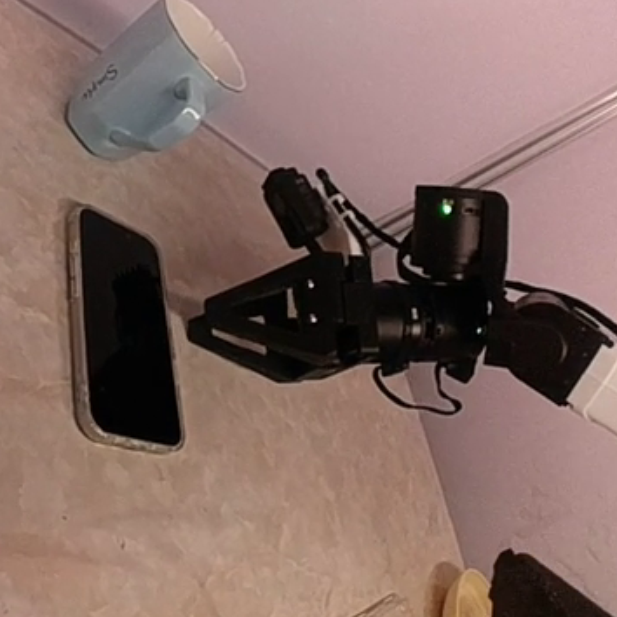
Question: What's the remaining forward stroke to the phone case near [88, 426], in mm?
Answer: About 181 mm along the axis.

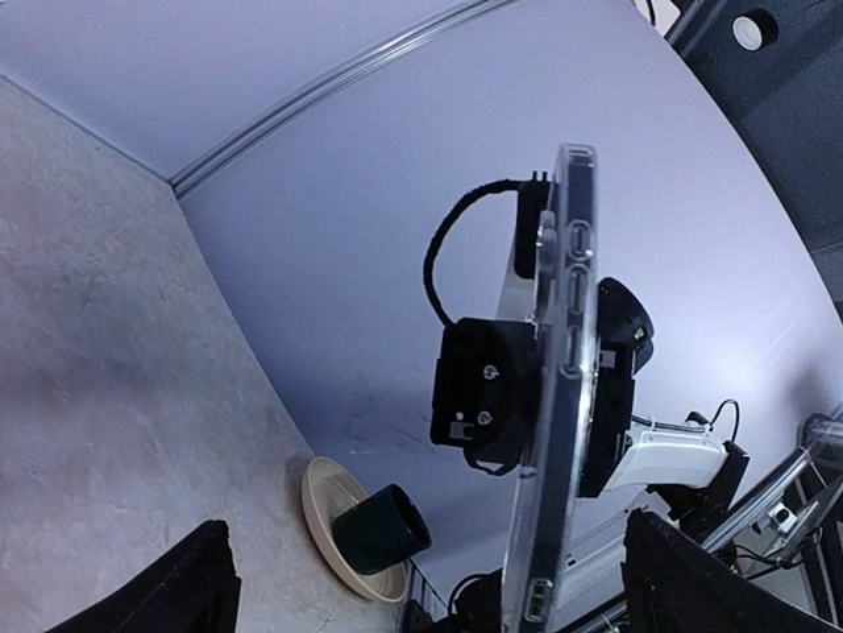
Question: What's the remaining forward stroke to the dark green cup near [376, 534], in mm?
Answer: About 257 mm along the axis.

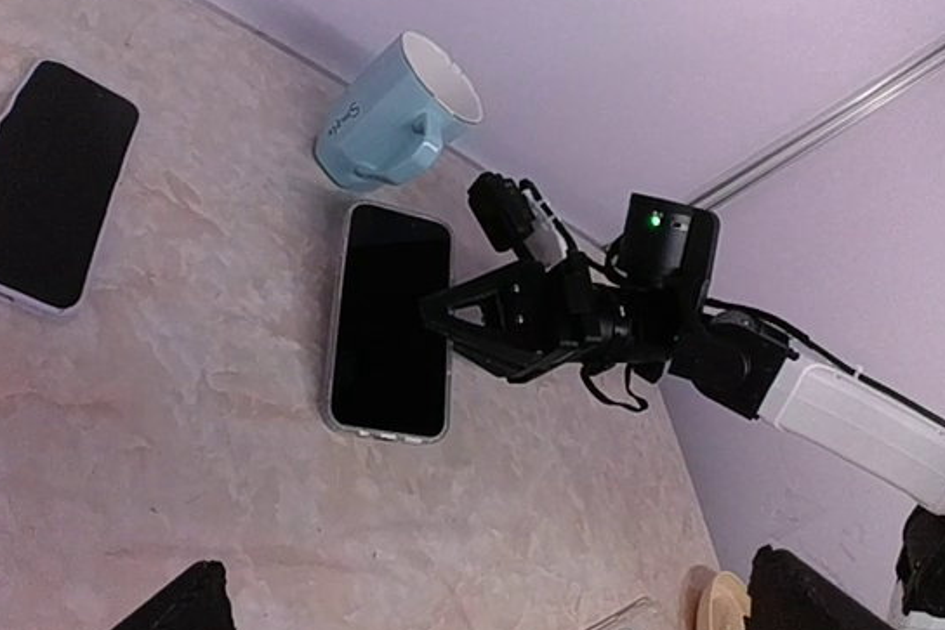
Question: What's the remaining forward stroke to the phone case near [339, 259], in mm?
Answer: About 288 mm along the axis.

